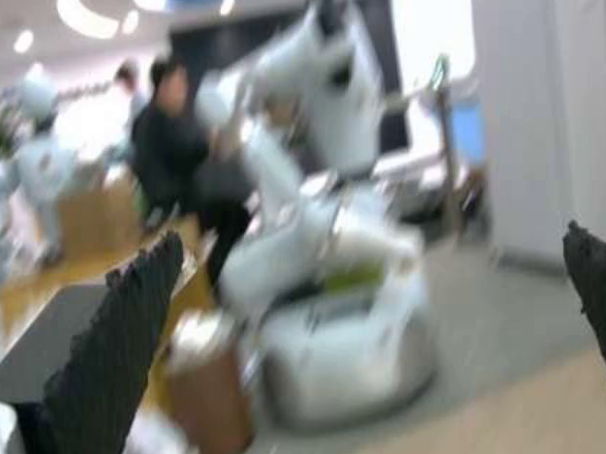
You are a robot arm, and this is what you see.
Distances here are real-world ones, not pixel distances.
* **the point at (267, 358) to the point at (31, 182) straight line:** 1.47 m
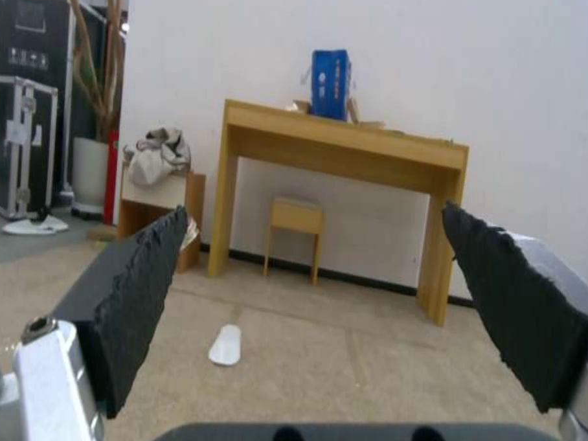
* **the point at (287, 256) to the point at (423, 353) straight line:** 1.06 m
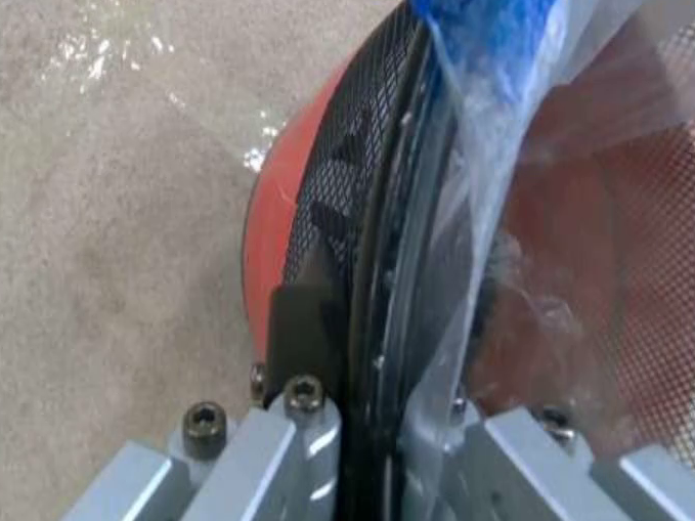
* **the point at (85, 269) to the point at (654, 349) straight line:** 0.36 m
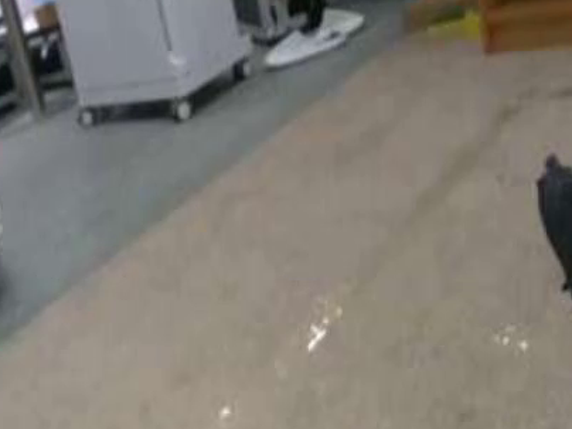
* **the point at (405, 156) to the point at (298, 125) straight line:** 0.39 m
